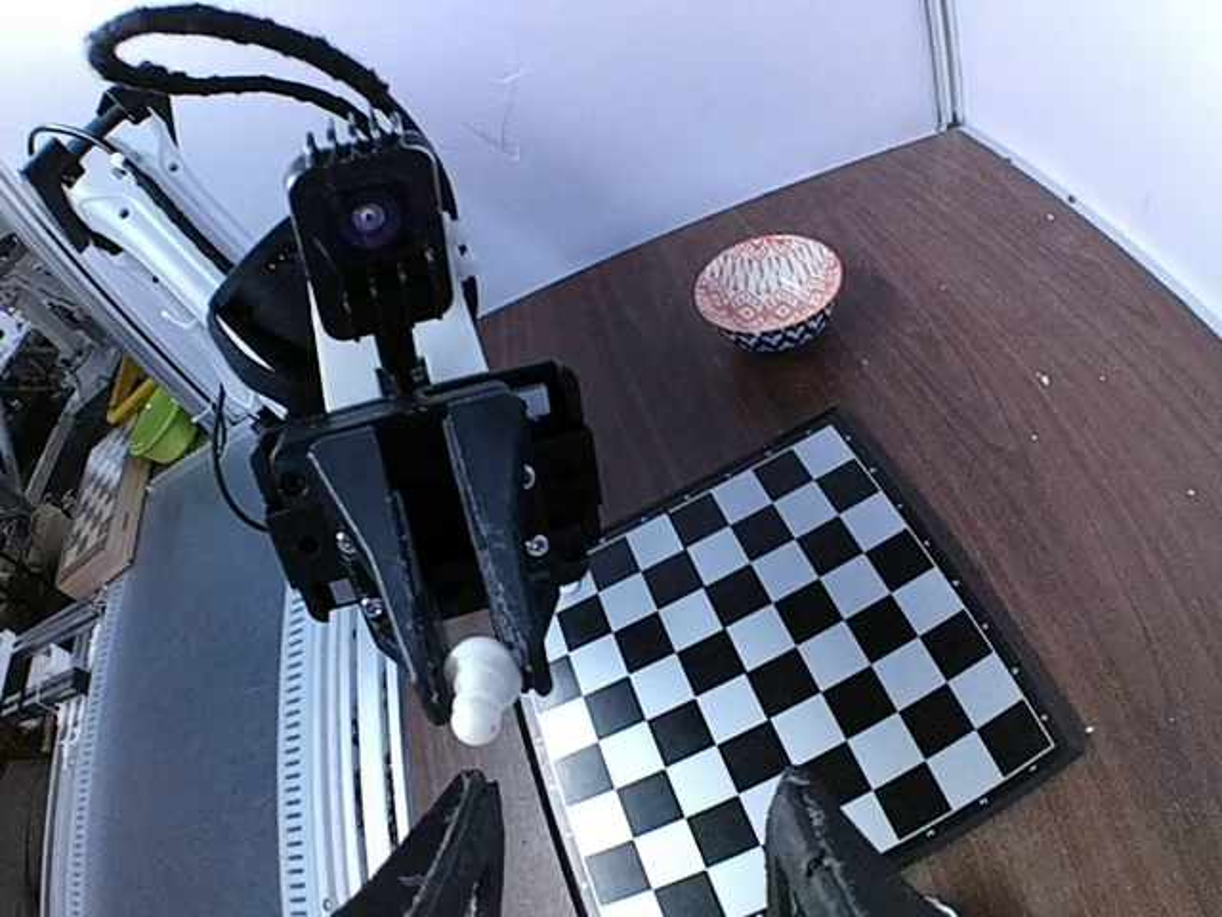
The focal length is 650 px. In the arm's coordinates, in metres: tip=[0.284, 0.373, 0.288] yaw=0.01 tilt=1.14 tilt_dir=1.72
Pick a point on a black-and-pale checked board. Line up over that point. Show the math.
Black-and-pale checked board: pixel (774, 621)
Where the gripper would land: (786, 872)
Error right in the picture ~ 0.009 m
Error up in the picture ~ 0.143 m
Picture right, in the arm's axes = (cos(yaw), sin(yaw)) = (cos(0.01), sin(0.01)) = (1.000, 0.010)
Picture up, in the arm's axes = (-sin(yaw), cos(yaw)) = (-0.010, 1.000)
Move = error right * picture right + error up * picture up = 0.009 * (1.000, 0.010) + 0.143 * (-0.010, 1.000) = (0.008, 0.143) m
Target = tip + move = (0.284, 0.373) + (0.008, 0.143) = (0.292, 0.516) m
Distance to move = sqrt(0.008**2 + 0.143**2) = 0.143 m
Lined up before moving (within 0.02 m)? 0.143 >= 0.02, so no
